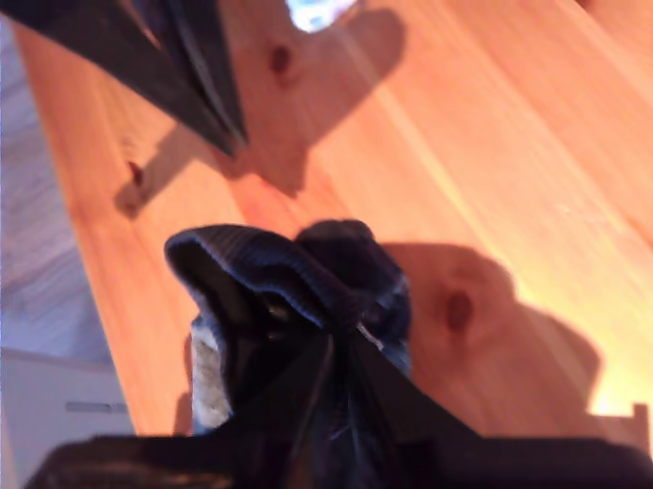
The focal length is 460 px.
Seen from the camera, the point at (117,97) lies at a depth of 0.269 m.
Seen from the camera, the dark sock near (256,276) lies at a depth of 0.134 m.
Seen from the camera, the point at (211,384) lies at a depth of 0.152 m.
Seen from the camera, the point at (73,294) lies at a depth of 1.134 m.
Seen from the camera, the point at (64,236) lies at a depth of 1.188 m.
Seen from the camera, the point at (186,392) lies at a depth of 0.211 m.
